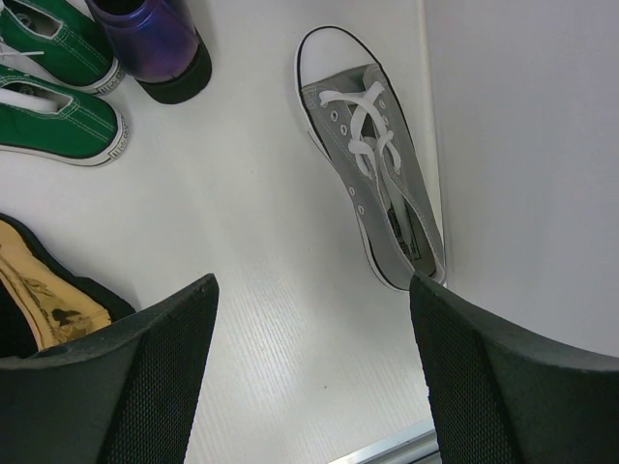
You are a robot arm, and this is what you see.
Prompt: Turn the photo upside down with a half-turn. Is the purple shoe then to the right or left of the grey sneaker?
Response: right

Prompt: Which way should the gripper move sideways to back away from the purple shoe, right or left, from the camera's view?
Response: right

